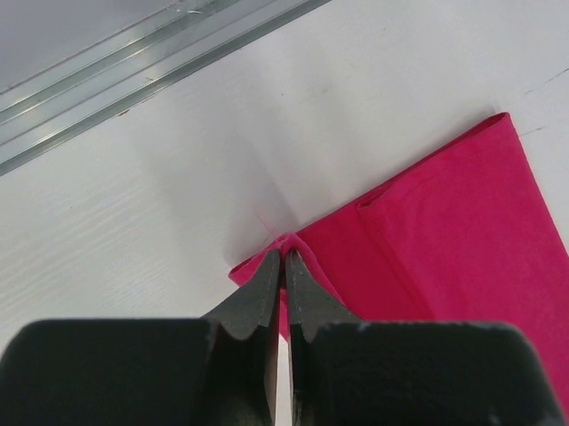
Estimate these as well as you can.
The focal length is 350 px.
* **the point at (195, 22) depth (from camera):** 23.2 cm
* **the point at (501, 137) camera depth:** 22.0 cm
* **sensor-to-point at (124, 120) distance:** 21.2 cm
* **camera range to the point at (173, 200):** 21.9 cm
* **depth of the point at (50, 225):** 21.4 cm
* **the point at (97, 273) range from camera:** 21.9 cm
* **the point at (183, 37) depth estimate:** 23.1 cm
